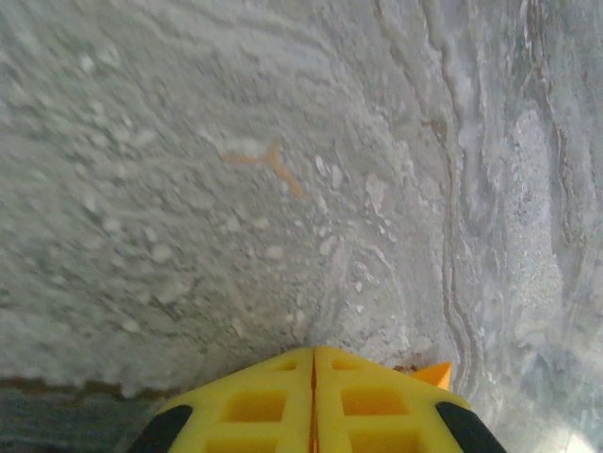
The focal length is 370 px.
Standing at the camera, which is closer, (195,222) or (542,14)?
(195,222)

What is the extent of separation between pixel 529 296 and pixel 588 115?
110 millimetres

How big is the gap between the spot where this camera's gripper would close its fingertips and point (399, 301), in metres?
0.039

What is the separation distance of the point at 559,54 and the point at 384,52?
0.408 feet

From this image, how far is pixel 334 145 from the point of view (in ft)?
0.289

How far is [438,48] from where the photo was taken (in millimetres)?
107

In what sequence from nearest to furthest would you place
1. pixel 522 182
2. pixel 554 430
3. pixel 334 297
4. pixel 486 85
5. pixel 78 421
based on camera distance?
pixel 78 421, pixel 334 297, pixel 486 85, pixel 522 182, pixel 554 430

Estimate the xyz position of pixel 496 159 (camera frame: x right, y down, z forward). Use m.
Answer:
(0.074, -0.026, 0.144)

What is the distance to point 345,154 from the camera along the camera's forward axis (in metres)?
0.091

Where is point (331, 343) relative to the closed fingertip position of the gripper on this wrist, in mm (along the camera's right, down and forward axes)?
(5, -4, 6)

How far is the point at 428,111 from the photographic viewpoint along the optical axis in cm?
10.9

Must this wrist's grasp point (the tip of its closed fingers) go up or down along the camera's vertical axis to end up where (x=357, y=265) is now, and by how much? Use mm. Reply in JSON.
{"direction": "up", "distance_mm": 25}

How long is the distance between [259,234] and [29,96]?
44 millimetres

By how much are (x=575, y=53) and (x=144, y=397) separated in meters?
0.228

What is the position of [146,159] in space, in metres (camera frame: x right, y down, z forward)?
(-0.027, -0.011, 0.061)

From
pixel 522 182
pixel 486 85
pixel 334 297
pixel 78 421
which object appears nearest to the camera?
pixel 78 421

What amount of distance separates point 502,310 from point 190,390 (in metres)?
0.155

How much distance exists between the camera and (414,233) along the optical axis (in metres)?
0.115

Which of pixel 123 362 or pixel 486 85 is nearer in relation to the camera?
pixel 123 362

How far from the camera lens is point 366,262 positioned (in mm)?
103

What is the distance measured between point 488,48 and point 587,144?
13.9 centimetres

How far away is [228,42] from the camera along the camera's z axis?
0.219ft

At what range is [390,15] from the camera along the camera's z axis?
9.2 centimetres

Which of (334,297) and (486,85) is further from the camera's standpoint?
(486,85)

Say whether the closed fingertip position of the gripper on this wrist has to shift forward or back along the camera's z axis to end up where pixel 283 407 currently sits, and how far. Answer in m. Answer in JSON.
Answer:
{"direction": "back", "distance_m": 0.024}

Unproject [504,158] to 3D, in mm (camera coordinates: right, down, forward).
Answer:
(80, -28, 148)

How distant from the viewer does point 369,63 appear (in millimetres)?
90
